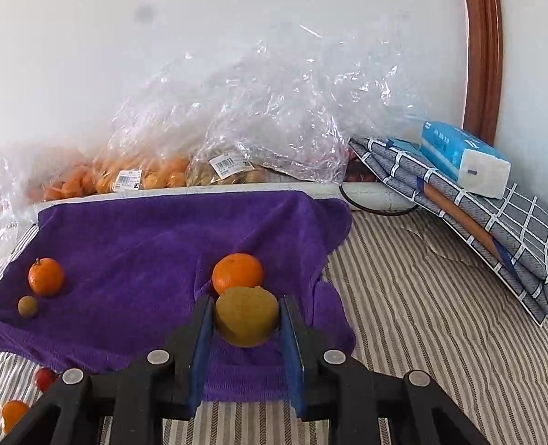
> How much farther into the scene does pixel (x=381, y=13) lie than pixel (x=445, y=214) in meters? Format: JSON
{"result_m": 0.09}
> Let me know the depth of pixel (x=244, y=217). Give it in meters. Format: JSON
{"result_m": 0.31}
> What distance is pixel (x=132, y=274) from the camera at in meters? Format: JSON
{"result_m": 0.25}
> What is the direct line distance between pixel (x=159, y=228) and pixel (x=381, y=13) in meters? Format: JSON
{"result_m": 0.49}
